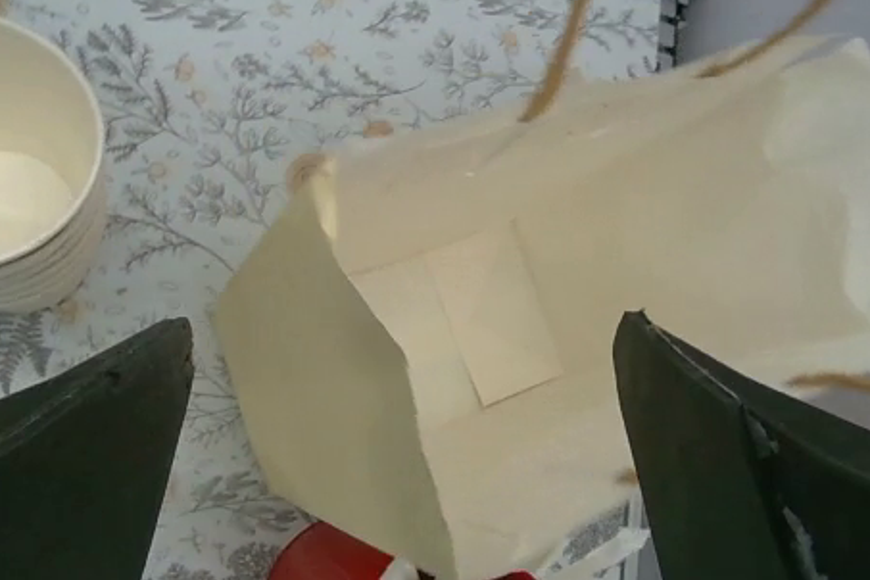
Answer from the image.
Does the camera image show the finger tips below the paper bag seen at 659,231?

Yes.

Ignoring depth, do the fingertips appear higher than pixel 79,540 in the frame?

Yes.

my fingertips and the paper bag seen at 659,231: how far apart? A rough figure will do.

It measures 10 inches.

